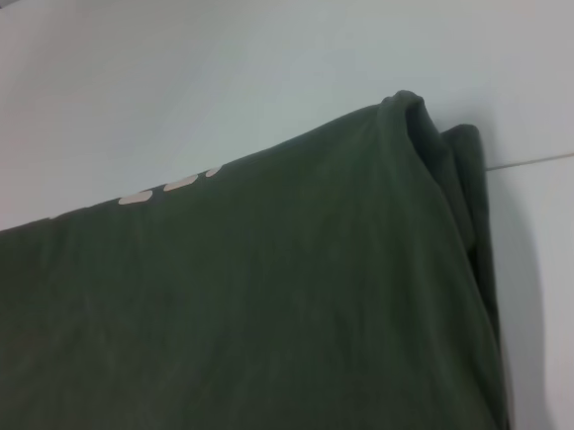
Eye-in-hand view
Prompt: Report the depth value at point [348, 28].
Response: 19.4 inches.

Prompt: which one closer to camera, point [276, 333] or point [446, 30]?
Response: Point [276, 333].

Prompt: Of point [113, 237] and point [272, 185], is the latter farther from the camera? Write 1 for yes and 0 for no.
Response: 0

Prompt: which of point [226, 120] and point [471, 78] does the camera see from farther away
Response: Point [226, 120].

Prompt: I want to know how far point [348, 28] is from point [446, 30].
Response: 3.6 inches.

Prompt: What is the direct line distance between point [471, 78] and point [226, 120]?
Response: 7.7 inches.

